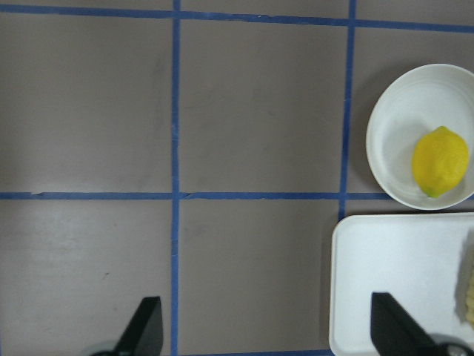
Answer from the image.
What side-to-side motion aligns the claw with the lemon @ (440, 159)? The side offset from the fingertips to the lemon @ (440, 159) works out to 247 millimeters to the right.
Compute the distance along the gripper's forward axis from the finger tips to the lemon @ (440, 159). The lemon @ (440, 159) lies ahead of the gripper tips, along the gripper axis, by 291 millimeters.
Which vertical adjustment, up or down in the camera picture, aims the jaws straight at the lemon @ (440, 159)? In my own camera frame, to point at the lemon @ (440, 159) I have to go up.
